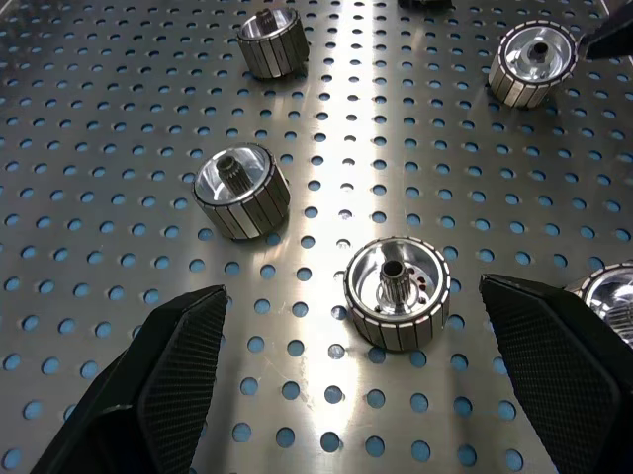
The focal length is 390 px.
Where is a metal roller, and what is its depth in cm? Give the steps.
Location: (240, 190)
Endpoints: (208, 216), (278, 166)
Apparent span = sqrt((278 - 208)**2 + (216 - 166)**2) = 86 px
Actual span ~ 3.4 cm
Distance from the camera = focal length * actual span / apparent span = 390 * 3.4 / 86 = 15.4 cm
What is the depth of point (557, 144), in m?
0.18
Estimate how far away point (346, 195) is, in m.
0.17
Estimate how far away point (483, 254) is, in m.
0.16
